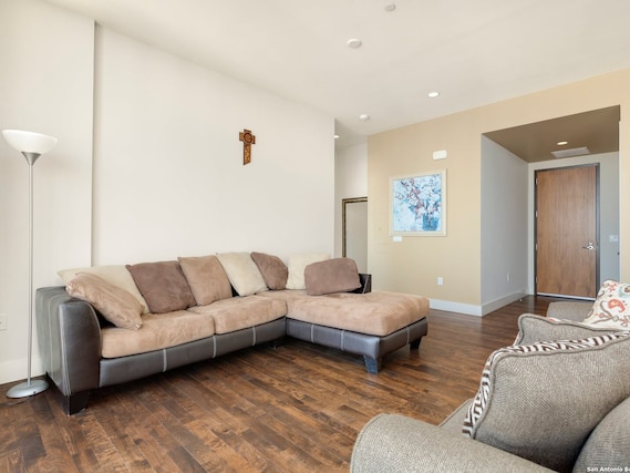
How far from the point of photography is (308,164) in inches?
190

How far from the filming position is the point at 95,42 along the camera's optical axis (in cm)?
299

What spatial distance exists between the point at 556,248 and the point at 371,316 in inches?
201

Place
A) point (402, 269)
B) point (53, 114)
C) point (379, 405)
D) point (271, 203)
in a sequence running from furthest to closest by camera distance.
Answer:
point (402, 269)
point (271, 203)
point (53, 114)
point (379, 405)

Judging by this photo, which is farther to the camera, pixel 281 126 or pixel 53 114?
pixel 281 126

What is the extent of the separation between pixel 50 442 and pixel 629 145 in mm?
5465

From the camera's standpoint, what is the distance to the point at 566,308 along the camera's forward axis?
2.02m

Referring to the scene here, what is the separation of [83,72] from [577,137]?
5954 mm

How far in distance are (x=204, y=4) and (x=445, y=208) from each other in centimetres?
386

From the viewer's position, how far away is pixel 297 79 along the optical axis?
3.88 meters

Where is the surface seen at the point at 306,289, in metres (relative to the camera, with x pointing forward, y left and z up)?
(3.70, 0.09, -0.60)

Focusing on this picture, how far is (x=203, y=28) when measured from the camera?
116 inches

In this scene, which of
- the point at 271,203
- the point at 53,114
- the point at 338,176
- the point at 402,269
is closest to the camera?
the point at 53,114

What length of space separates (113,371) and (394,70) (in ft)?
12.3

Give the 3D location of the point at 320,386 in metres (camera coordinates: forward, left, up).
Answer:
(2.45, -0.05, -1.12)

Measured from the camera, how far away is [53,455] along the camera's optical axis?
66.8 inches

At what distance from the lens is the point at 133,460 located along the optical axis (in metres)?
1.65

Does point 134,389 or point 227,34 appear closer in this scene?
point 134,389

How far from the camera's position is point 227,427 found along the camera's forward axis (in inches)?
75.7

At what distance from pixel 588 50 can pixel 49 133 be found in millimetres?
4905

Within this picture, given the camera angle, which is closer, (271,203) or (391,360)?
(391,360)

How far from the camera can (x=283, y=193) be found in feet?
14.8

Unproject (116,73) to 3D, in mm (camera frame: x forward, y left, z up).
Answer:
(3097, 1820, 1501)
